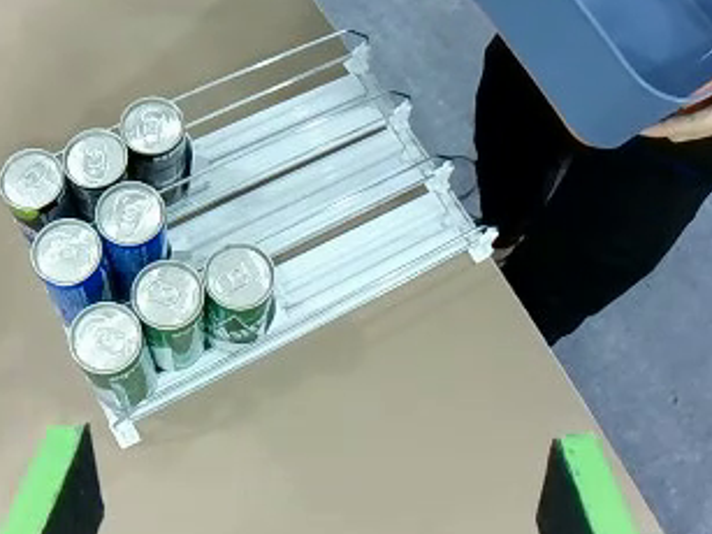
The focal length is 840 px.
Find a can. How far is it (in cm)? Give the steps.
Position in the image: (170, 289)
Endpoints: (138, 317), (200, 314)
Size in pixels = sqrt((200 - 138)^2 + (317 - 314)^2) = 62 px
Physical size: about 4.4 cm
Distance = focal length * physical size / size in pixels = 840 * 4.4 / 62 = 59.6 cm
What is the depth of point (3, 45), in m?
0.816
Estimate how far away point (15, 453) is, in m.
0.657
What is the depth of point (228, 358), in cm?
70.3
